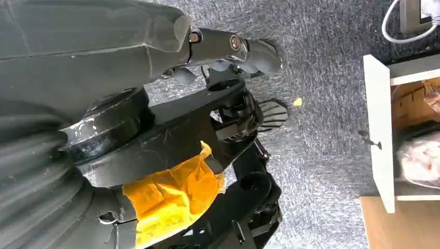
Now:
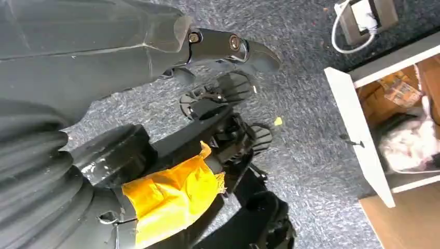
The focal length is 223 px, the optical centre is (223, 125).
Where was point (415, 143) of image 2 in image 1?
[439, 157]
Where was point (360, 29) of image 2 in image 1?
[422, 15]
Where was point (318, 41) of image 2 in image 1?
[366, 22]
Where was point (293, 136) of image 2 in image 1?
[310, 120]
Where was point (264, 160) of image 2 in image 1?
[274, 137]
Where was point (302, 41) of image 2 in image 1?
[347, 19]
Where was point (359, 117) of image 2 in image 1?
[386, 118]
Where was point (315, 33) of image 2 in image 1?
[365, 12]
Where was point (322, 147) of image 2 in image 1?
[337, 137]
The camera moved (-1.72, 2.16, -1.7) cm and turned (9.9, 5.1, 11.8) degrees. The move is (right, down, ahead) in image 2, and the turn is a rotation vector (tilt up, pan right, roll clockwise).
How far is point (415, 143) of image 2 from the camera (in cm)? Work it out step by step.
In image 1: (439, 157)
Lens distortion: small
Corrected for the turn = (439, 157) rotated by (-9.9, -5.1, -11.8) degrees = (413, 152)
Shift in y = 152 - 143 = 9 px, too small to triangulate
Estimated depth: about 59.9 cm
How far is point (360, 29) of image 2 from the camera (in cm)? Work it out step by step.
In image 1: (422, 15)
Lens distortion: small
Corrected for the turn = (422, 15) rotated by (-9.9, -5.1, -11.8) degrees = (357, 34)
Shift in y = 34 - 29 = 5 px, too small to triangulate
Estimated depth: about 60.4 cm
